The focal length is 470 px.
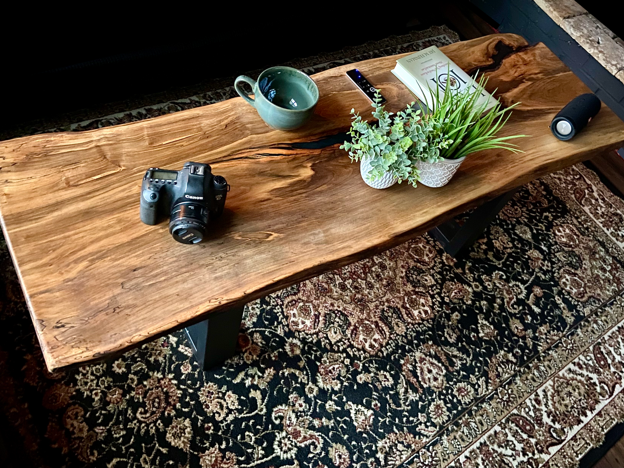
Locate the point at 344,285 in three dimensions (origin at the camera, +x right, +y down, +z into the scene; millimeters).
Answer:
(109, 173, 1570)

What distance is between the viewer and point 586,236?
191cm

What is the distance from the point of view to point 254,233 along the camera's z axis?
38.4 inches

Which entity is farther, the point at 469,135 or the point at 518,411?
the point at 518,411

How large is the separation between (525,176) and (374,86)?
0.48 metres

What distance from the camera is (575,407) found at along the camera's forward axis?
59.6 inches

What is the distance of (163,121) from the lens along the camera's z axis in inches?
43.6

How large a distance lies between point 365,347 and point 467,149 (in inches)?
27.6

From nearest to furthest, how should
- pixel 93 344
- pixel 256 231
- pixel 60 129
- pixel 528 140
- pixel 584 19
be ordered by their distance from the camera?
pixel 93 344, pixel 256 231, pixel 528 140, pixel 60 129, pixel 584 19

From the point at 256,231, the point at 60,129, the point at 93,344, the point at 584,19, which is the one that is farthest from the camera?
the point at 584,19

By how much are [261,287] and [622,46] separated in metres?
2.12

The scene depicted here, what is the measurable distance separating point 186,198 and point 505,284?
4.24 feet

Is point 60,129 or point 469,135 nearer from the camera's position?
point 469,135

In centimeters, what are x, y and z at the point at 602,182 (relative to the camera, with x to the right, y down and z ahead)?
(129, -23, 209)

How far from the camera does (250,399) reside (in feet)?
4.31

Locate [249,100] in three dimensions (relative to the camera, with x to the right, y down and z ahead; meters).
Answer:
(-0.15, -0.33, 1.16)

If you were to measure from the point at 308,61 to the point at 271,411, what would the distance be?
150 centimetres

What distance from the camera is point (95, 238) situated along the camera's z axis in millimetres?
900

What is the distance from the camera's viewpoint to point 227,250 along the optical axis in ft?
3.08

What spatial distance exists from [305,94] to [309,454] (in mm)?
954

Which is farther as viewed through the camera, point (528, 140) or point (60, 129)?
point (60, 129)

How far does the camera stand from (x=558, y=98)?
1.45 metres

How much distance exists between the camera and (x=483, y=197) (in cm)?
117
